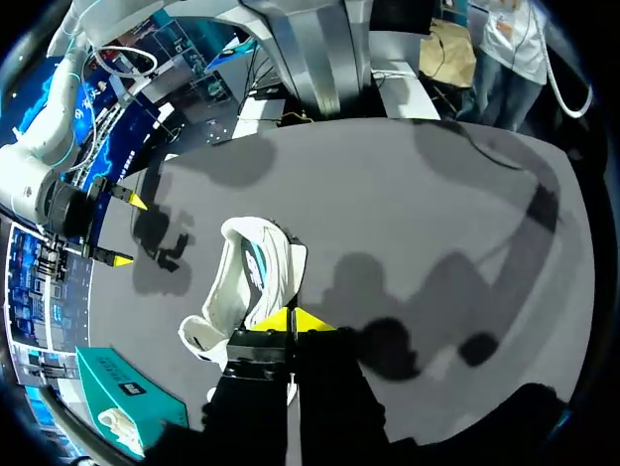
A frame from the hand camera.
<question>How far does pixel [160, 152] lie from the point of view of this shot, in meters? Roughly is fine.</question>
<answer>Somewhere near 1.88 meters.</answer>
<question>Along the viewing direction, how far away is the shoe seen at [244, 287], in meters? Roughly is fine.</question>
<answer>It's 0.27 meters away.</answer>
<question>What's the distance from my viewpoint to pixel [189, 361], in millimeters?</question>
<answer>296 millimeters from the camera.</answer>
